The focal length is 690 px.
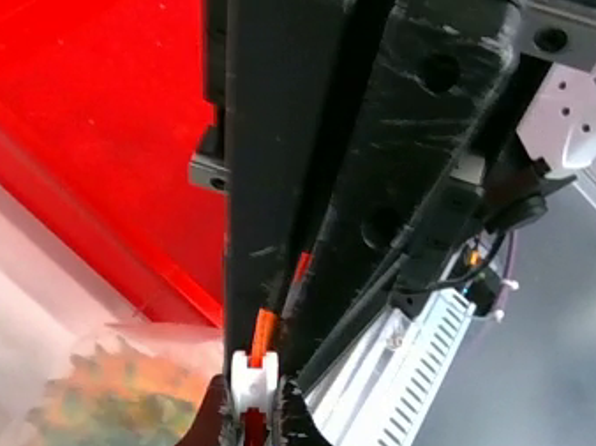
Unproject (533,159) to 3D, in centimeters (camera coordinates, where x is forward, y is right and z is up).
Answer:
(52.4, 17.2, 4.6)

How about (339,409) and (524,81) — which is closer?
(524,81)

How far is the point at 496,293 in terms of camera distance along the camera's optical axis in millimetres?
658

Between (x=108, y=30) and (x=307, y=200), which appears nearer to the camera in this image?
(x=307, y=200)

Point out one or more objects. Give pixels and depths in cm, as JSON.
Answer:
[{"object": "tray", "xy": [48, 39], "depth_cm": 51.1}]

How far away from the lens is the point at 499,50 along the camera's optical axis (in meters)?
0.120

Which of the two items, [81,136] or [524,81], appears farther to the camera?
[81,136]

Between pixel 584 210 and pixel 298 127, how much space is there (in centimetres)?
77.4

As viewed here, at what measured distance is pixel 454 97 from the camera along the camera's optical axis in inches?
4.95

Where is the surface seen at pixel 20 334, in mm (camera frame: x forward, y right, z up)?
(399, -167, -66)

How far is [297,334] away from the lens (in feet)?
0.515

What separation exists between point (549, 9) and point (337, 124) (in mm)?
44

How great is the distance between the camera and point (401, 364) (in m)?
0.558

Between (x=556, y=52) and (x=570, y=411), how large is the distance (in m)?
0.587

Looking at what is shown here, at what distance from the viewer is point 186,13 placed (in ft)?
1.990

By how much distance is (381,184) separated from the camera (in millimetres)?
137

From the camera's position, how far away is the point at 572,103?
1.658 feet

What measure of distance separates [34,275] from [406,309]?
0.307 metres
